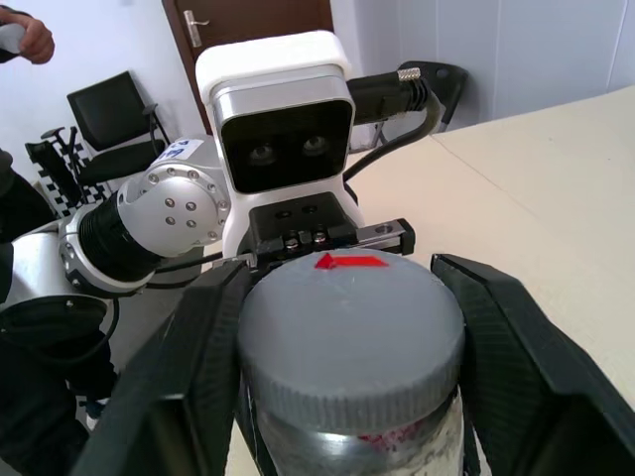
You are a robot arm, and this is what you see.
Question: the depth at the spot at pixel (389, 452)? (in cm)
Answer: About 7.0 centimetres.

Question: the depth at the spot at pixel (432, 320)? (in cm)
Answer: About 7.6 centimetres.

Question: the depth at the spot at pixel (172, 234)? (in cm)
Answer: About 24.1 centimetres.

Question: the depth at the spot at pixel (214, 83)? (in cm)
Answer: About 11.8 centimetres.

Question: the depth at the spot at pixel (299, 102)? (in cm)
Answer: About 11.6 centimetres.

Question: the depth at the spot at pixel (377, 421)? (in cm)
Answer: About 6.5 centimetres.

